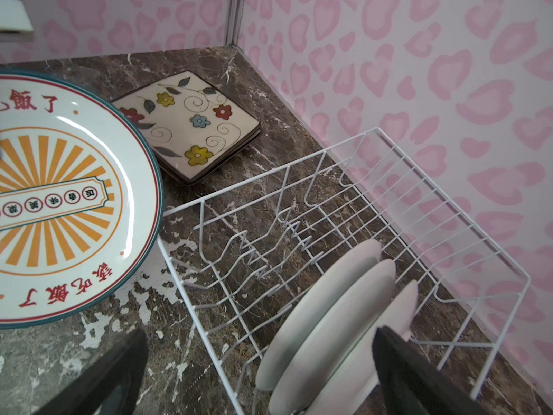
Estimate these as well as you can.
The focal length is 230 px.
Out of point (444, 320) and point (40, 216), which is closer in? point (40, 216)
Is it the case that point (117, 357) is closer to the camera than point (81, 304)? Yes.
What's the distance from my viewpoint to point (17, 265) (m)? Number only. 0.183
In terms of distance from the camera, by what margin does point (258, 98) exceed point (164, 272) (m)? Number only. 0.280
